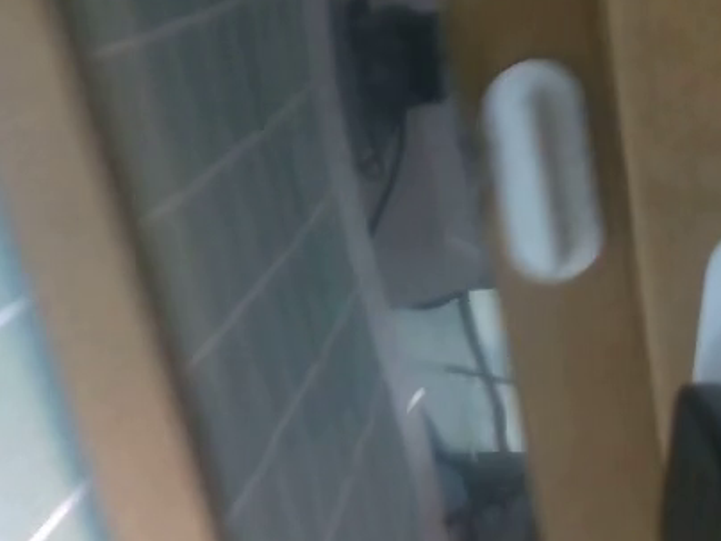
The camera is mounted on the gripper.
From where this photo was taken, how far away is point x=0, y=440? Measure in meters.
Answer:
0.231
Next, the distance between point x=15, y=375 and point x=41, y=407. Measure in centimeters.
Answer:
1.1
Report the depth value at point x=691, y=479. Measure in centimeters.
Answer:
10.9
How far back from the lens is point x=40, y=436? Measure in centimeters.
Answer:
24.1
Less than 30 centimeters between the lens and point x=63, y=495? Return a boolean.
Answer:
True
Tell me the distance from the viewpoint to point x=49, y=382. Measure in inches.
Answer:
9.6
